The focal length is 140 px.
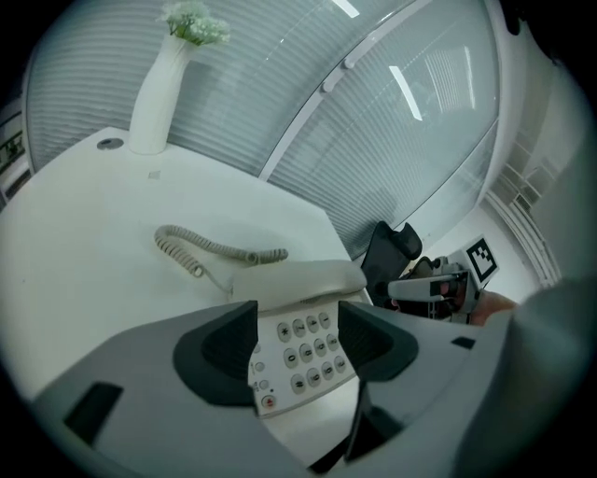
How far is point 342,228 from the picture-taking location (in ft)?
2.832

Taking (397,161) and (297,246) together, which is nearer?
(297,246)

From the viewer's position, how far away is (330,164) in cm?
50.4

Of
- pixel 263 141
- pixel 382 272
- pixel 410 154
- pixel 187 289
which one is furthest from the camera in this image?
pixel 382 272

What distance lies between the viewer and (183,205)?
20.1cm

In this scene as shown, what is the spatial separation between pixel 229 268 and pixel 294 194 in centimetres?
44.7

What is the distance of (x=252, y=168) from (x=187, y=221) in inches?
12.56

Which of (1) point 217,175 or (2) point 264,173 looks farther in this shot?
(2) point 264,173

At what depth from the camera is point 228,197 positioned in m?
0.283

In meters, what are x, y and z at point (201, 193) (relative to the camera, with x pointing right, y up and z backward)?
(-0.194, 0.087, -0.240)

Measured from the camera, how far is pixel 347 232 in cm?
91.8

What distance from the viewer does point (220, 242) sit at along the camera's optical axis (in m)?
0.215

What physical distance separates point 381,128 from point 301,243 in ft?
1.743

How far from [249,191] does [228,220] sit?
0.127 meters

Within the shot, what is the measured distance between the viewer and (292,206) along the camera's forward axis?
43.5 cm

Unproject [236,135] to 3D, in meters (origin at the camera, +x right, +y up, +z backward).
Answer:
(-0.182, 0.297, -0.339)

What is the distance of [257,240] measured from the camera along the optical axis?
269mm

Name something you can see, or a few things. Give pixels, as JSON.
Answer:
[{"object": "keypad", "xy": [302, 341]}]
